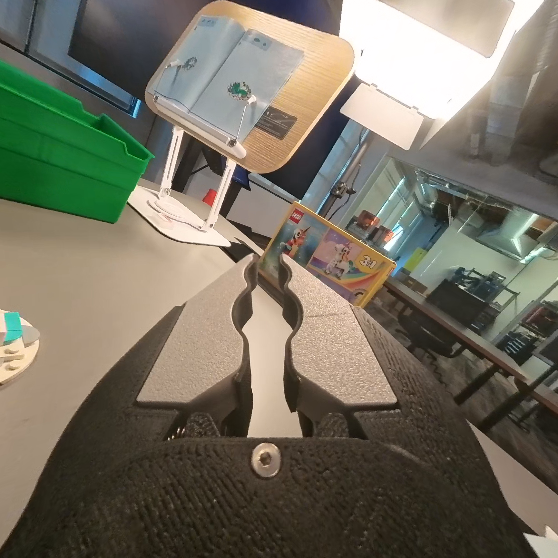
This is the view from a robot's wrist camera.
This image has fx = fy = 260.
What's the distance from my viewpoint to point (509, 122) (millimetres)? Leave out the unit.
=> 2984
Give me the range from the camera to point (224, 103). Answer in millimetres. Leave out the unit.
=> 422
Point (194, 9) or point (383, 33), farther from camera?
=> point (194, 9)
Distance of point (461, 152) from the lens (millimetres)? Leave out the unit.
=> 4272
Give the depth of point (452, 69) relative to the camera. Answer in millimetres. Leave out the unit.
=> 362
